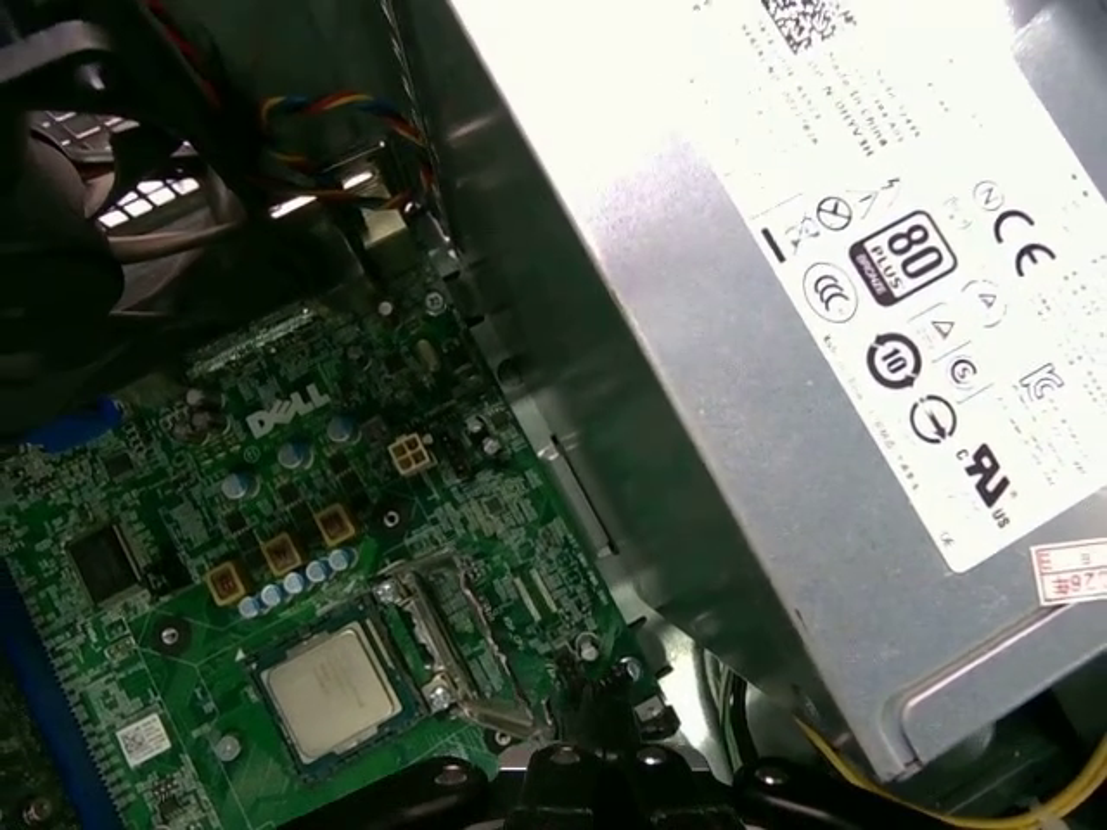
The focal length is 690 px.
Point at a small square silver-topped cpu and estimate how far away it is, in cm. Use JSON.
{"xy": [332, 695], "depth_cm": 20.2}
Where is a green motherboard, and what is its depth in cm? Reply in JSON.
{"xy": [308, 580], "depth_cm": 20.8}
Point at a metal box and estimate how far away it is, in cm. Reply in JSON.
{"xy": [755, 505], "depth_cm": 7.9}
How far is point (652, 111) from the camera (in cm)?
8.5
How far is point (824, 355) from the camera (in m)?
0.082
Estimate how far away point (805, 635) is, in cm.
7.8
